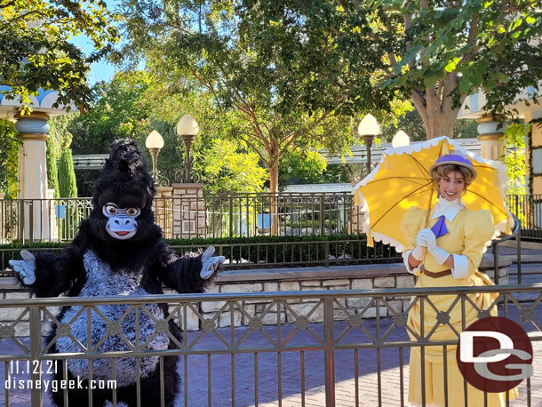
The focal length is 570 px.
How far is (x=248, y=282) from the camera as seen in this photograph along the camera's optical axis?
8.12m

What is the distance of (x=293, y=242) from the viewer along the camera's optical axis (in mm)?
8672

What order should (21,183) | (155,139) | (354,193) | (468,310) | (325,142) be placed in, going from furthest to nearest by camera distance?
(325,142) → (21,183) → (155,139) → (354,193) → (468,310)

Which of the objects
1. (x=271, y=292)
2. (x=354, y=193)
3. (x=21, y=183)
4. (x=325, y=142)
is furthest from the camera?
(x=325, y=142)

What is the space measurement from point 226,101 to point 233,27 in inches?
80.0

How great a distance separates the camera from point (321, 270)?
8359 mm

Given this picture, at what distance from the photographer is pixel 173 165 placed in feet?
101

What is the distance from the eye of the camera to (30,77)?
7.59m

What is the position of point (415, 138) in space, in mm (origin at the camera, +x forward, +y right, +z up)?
(40344, 10133, 4583)

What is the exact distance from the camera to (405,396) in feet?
16.8

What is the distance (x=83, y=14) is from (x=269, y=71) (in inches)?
237

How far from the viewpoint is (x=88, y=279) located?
3910 millimetres

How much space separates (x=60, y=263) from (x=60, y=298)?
35.5 inches

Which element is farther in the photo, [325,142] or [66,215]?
[325,142]

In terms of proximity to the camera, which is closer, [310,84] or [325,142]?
[310,84]

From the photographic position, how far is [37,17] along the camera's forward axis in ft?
28.6

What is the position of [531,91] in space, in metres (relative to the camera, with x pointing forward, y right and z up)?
(13.79, 6.26, 2.67)

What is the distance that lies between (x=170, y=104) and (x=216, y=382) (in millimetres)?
14476

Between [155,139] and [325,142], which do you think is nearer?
[155,139]

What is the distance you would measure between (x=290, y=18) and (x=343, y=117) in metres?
6.76

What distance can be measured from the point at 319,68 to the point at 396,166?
24.3ft

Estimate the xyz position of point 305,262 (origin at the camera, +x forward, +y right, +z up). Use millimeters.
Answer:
(8648, 515, -889)

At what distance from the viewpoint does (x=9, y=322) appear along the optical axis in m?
7.50
